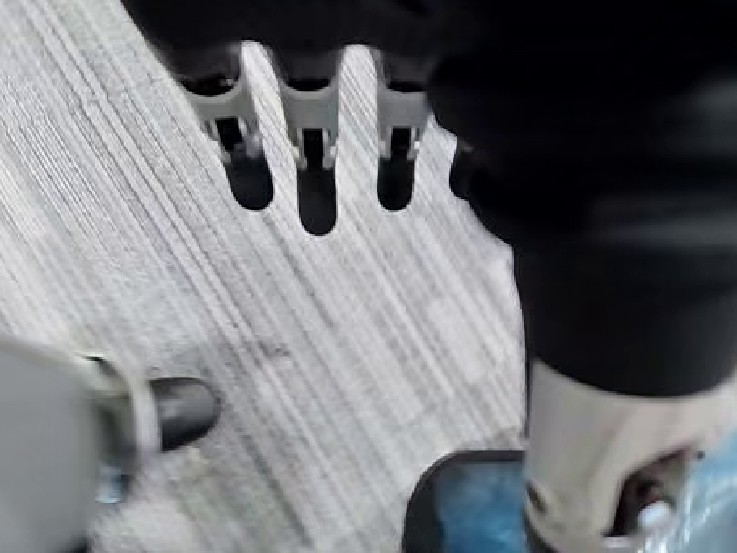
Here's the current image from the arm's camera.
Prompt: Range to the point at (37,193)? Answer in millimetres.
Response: About 450mm

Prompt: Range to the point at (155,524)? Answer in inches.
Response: About 16.6in

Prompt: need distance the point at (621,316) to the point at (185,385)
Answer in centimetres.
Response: About 43.3cm

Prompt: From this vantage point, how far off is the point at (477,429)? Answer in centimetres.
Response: About 53.8cm

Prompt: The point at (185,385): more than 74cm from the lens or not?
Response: No

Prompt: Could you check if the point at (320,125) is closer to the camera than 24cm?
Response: Yes

